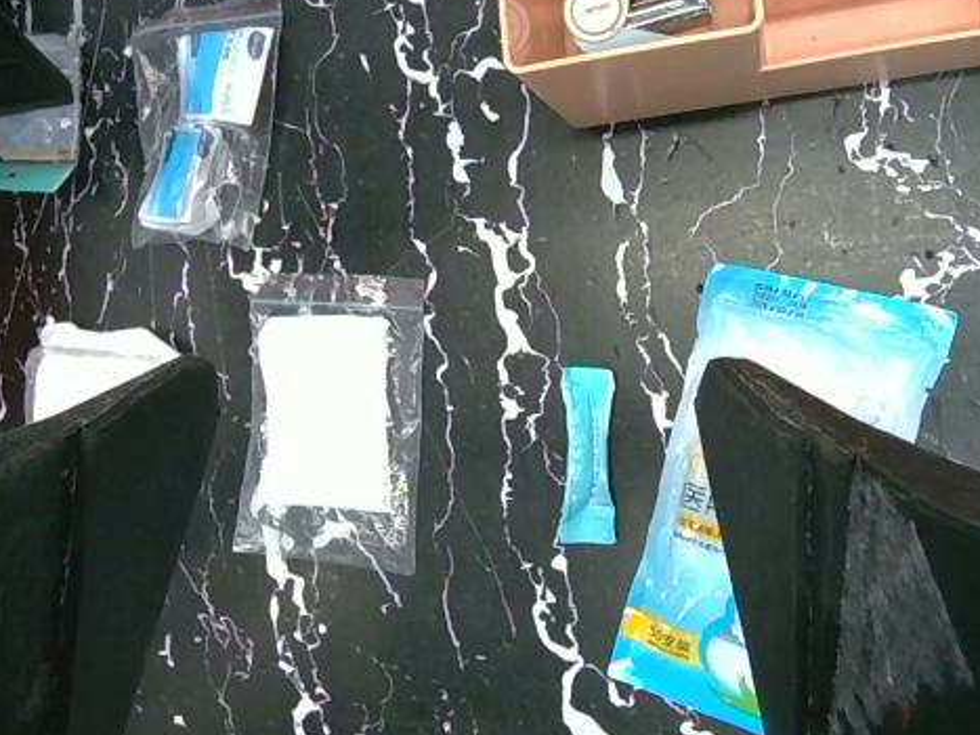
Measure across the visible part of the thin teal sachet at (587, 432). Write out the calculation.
True span ~ 7.4 cm
Edge pixels: (587, 368), (587, 544)
Apparent span = 544 - 368 = 176 px
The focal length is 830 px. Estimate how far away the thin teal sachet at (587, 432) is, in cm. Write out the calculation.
Distance = focal length * true span / apparent span = 830 * 7.4 / 176 = 34.9 cm
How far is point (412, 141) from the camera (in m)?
0.39
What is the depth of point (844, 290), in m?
0.32
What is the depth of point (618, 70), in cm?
28.3
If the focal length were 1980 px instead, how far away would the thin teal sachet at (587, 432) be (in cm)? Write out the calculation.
Distance = focal length * true span / apparent span = 1980 * 7.4 / 176 = 83.2 cm
